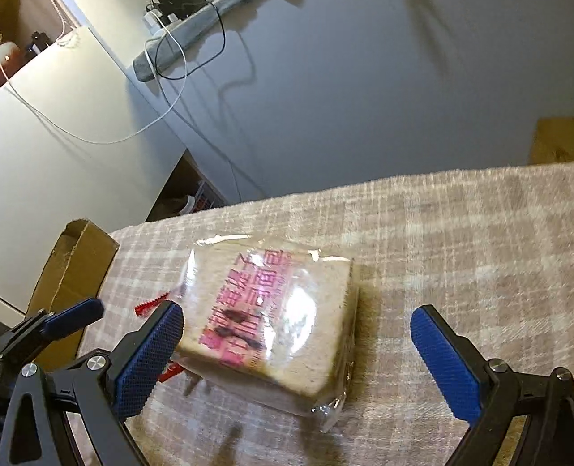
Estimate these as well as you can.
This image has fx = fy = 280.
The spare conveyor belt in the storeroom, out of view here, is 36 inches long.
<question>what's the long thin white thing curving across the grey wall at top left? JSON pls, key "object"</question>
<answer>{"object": "cable"}</answer>
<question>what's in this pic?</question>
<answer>A robot gripper's black and blue fingers are on either side of a plastic-wrapped tan item with a pink patterned label, on a beige woven surface against a grey wall.</answer>
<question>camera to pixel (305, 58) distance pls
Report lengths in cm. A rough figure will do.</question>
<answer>I'd say 48 cm.</answer>
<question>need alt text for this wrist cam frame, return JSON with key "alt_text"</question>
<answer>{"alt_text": "A gripper reaching toward a clear-wrapped tan package with a pink label on a beige woven surface"}</answer>
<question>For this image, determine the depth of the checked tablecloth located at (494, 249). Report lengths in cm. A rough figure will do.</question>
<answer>Maybe 13 cm.</answer>
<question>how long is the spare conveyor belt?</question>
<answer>The spare conveyor belt is 36 inches long.</answer>
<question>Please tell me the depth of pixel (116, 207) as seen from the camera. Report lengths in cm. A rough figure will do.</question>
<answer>That's 57 cm.</answer>
